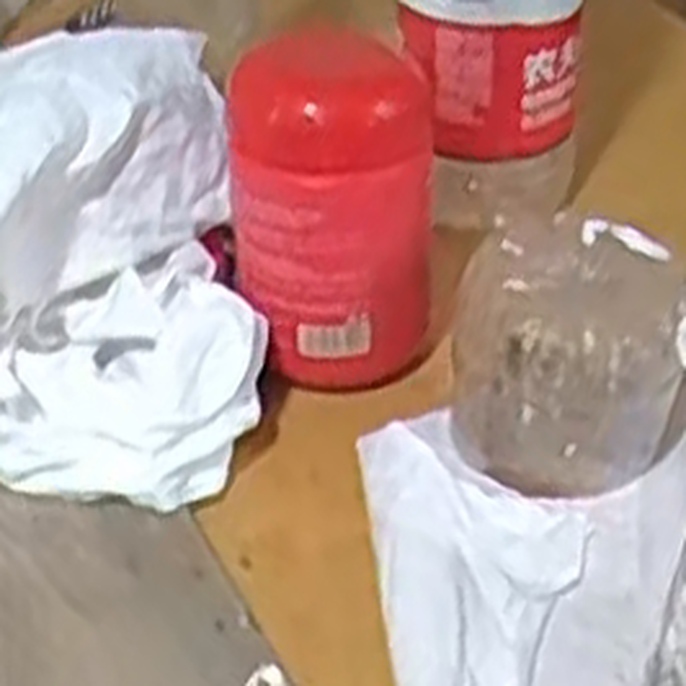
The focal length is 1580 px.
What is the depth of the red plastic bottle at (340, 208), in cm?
68.6
